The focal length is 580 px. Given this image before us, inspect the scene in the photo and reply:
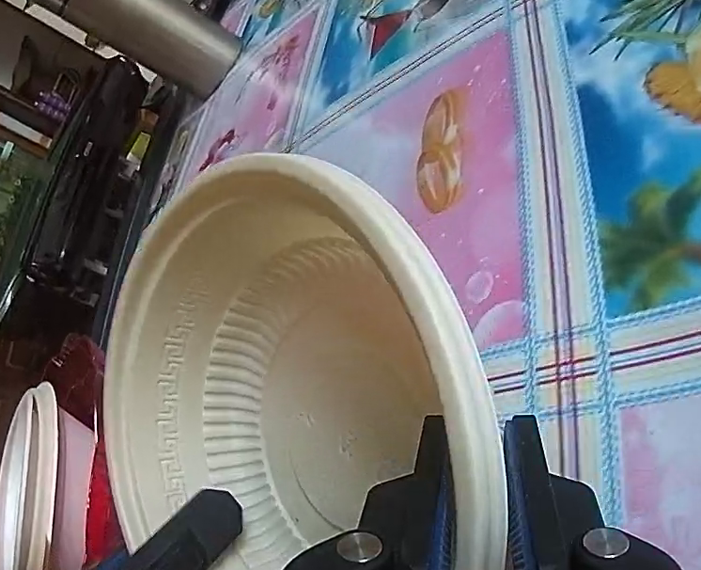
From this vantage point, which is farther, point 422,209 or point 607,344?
point 422,209

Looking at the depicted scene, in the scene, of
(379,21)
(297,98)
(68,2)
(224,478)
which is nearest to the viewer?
(224,478)

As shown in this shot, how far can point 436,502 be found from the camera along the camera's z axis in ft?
0.30

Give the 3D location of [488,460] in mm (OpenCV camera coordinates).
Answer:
(23, 31, 96)

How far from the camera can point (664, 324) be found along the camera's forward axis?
11.7 cm

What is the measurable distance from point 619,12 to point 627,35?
0.01 metres

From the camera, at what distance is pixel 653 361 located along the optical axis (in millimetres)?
116

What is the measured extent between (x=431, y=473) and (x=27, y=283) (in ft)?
5.91

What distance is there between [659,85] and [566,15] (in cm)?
5.5

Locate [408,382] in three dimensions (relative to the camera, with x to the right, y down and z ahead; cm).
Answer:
(1.5, 2.6, 15.5)

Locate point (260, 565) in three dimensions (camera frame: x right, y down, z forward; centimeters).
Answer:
(-3.2, 8.8, 16.8)

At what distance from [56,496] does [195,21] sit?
0.37 meters

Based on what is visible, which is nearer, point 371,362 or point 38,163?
point 371,362

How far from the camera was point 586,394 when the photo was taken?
0.13 m

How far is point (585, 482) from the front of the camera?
0.389ft

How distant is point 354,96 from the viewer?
266 mm

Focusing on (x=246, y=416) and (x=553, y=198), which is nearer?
(x=553, y=198)

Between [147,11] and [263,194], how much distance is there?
36.9 cm

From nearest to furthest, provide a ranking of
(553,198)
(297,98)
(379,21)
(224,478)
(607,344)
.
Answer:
(607,344) → (553,198) → (224,478) → (379,21) → (297,98)

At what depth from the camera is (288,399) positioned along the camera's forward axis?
180 millimetres

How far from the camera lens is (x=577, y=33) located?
0.17m

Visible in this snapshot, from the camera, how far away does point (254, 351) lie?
0.18 m
